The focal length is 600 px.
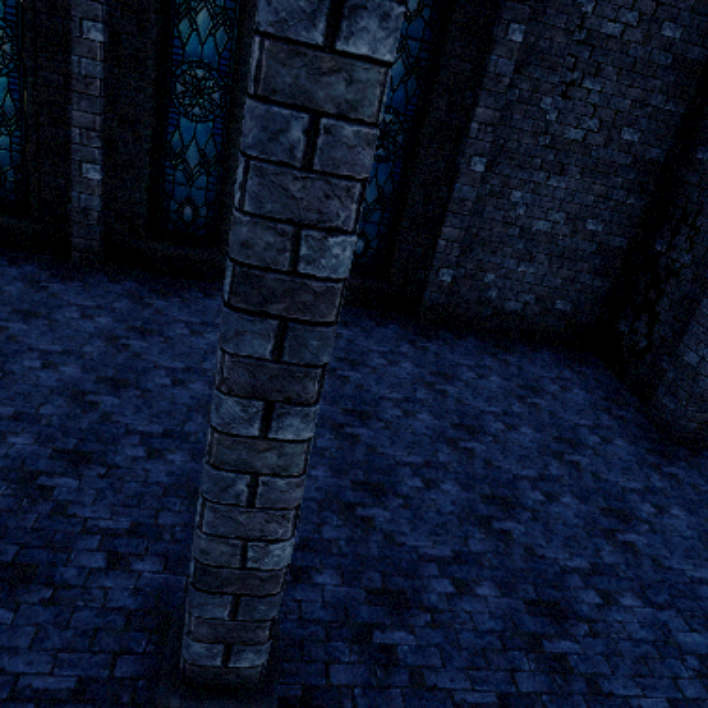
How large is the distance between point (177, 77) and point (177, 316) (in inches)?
146

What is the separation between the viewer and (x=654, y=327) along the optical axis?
10149mm

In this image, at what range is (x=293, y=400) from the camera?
107 inches

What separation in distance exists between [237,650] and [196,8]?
9073 millimetres

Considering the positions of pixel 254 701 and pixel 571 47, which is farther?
pixel 571 47

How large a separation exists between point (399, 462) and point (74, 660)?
12.7ft

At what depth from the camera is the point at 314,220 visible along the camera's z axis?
2375 millimetres

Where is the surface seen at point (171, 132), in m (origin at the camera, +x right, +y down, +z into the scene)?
(-2.91, -3.54, 9.90)

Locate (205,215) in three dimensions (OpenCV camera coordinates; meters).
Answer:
(-2.53, -2.36, 10.52)

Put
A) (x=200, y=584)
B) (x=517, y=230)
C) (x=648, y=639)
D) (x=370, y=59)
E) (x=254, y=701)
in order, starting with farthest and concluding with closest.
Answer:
(x=517, y=230), (x=648, y=639), (x=254, y=701), (x=200, y=584), (x=370, y=59)

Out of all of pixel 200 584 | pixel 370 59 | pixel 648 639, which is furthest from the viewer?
pixel 648 639

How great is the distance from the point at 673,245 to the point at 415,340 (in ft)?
15.1

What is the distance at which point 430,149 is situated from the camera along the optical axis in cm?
1012

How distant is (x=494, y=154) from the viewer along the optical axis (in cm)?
1004

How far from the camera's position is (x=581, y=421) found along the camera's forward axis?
29.4ft

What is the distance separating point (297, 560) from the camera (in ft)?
17.4

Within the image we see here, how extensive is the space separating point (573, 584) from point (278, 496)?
407 centimetres

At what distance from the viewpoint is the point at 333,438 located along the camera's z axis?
23.5ft

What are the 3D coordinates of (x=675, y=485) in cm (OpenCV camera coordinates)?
(430, 177, 784)

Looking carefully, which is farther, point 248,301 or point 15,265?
point 15,265

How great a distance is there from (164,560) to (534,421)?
18.4ft

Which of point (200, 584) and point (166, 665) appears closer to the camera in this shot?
point (200, 584)

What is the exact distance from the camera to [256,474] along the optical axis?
2881 millimetres
